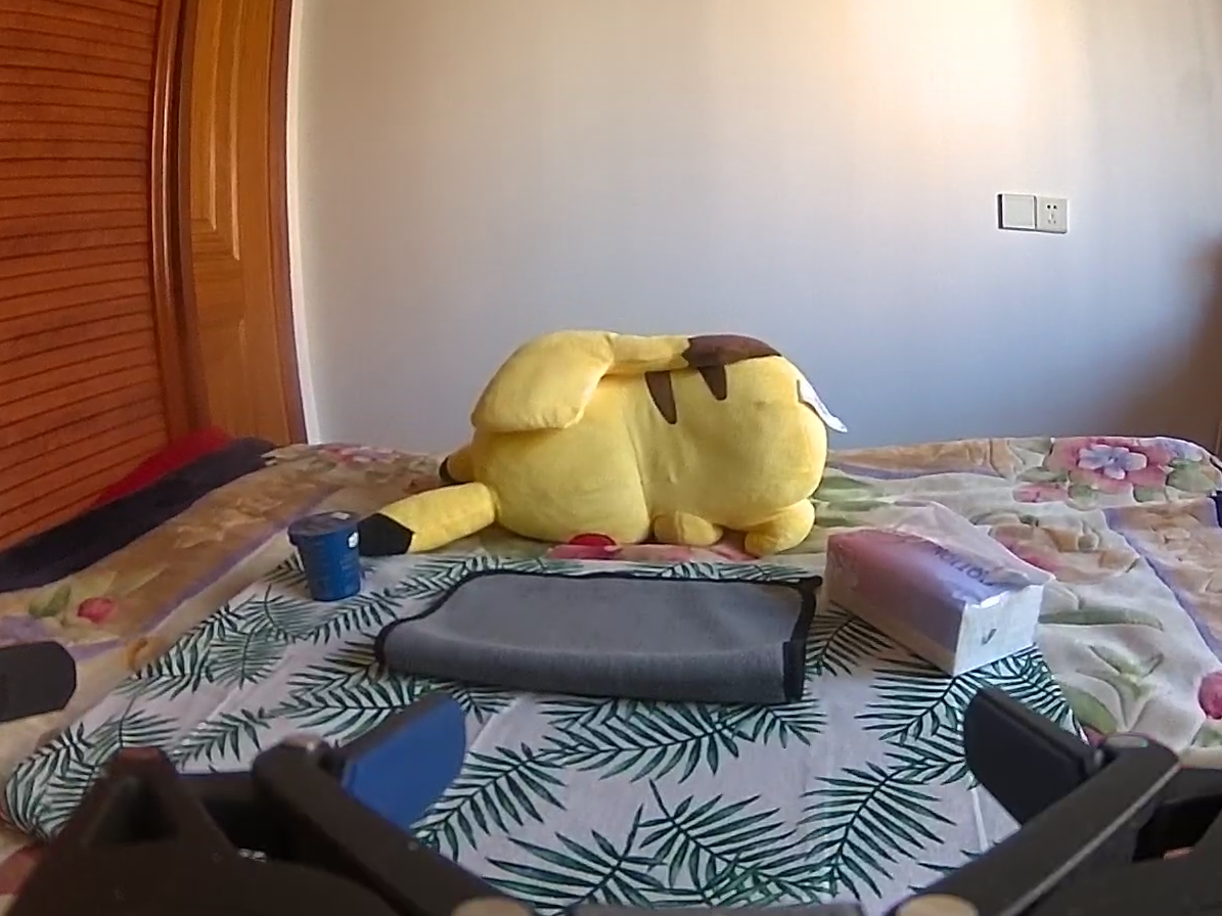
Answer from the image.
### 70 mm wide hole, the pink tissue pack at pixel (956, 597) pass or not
Nope

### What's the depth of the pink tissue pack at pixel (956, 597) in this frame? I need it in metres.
0.458 m

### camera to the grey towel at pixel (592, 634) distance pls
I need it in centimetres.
51.0 cm

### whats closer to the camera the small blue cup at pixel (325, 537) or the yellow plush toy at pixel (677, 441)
The small blue cup

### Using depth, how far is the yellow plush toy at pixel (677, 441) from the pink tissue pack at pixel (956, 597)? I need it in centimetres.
35.9 cm

